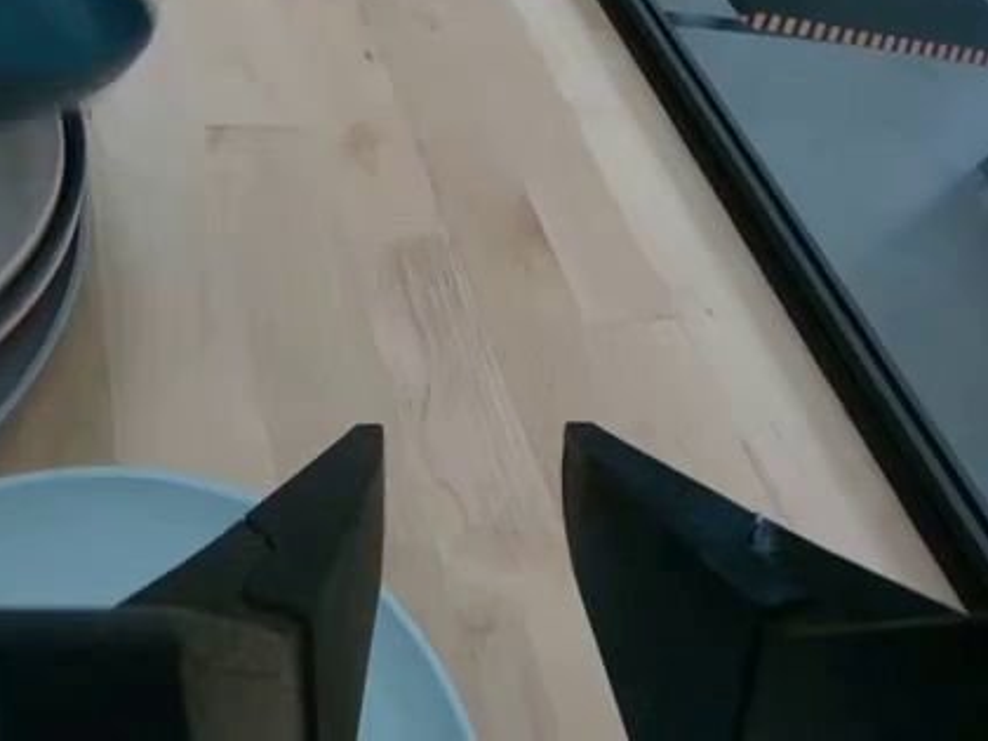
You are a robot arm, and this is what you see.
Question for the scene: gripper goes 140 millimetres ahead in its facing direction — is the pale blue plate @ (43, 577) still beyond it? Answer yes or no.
no
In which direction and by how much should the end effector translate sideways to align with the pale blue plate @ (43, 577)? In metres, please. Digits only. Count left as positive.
0.102
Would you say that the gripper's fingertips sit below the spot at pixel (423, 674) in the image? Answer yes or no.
no
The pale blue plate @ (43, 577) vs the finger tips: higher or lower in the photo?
lower
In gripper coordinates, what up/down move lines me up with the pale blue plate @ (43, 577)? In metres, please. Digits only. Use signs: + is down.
0.076
